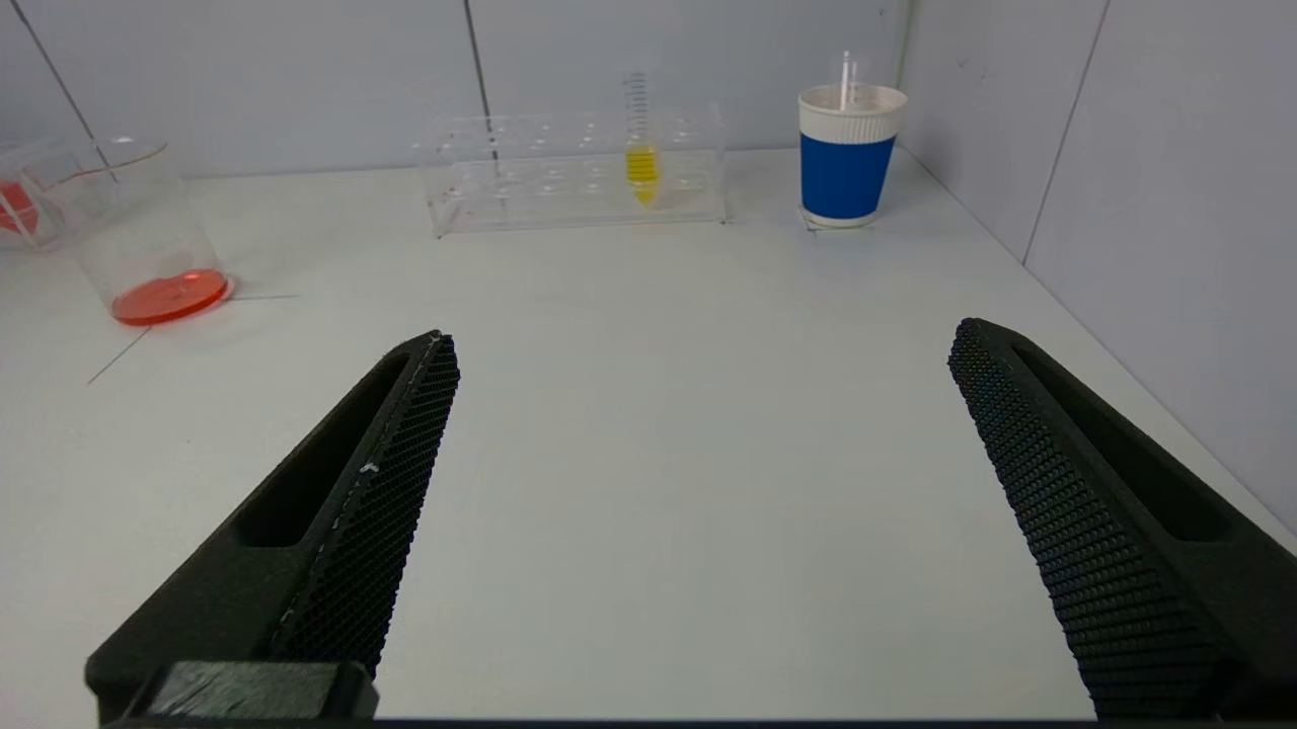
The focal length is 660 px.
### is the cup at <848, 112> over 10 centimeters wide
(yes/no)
No

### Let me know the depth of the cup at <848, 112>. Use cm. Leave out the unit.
45.1

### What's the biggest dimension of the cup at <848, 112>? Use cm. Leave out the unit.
10.8

